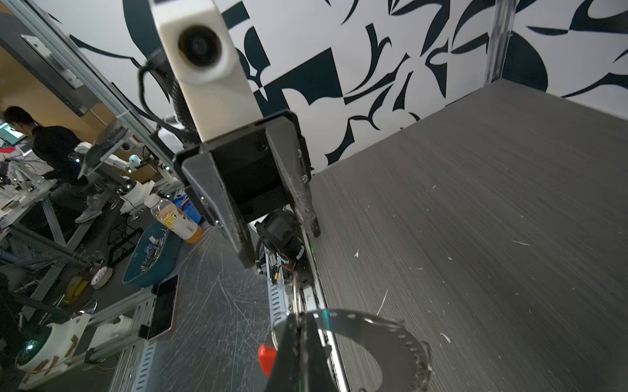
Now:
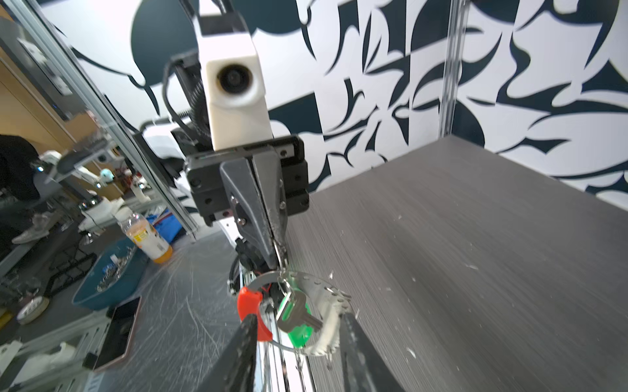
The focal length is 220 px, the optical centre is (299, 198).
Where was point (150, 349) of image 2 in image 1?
[191, 323]
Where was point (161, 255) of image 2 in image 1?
[192, 236]
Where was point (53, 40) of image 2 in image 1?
[50, 30]
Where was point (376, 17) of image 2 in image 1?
out of view
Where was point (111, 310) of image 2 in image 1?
[155, 287]
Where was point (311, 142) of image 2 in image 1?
[329, 108]
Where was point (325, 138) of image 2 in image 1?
[346, 101]
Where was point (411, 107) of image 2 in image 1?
[450, 49]
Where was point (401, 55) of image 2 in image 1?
out of view
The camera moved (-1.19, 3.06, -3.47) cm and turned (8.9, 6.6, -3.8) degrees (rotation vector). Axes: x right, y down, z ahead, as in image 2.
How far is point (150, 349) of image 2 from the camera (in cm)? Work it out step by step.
Match in image 1: (191, 323)
Lens distortion: small, but non-square pixels can throw off triangulation
Estimated depth ≈ 51.5 cm
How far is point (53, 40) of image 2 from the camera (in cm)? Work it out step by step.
Match in image 1: (50, 30)
Lens distortion: small, but non-square pixels can throw off triangulation
Estimated depth ≈ 48.0 cm
